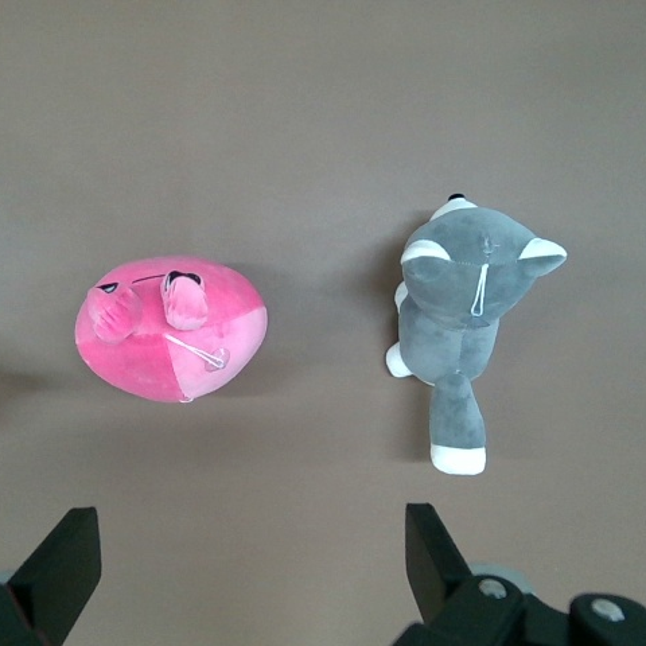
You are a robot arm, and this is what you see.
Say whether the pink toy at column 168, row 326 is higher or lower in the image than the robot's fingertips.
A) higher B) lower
A)
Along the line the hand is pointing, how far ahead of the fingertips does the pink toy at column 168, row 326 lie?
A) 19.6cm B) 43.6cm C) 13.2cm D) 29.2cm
D)
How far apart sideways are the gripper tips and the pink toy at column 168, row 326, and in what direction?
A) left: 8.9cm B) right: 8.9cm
A)
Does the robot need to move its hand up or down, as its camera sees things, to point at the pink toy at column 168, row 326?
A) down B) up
B)
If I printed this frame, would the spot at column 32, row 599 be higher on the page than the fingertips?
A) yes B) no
B)
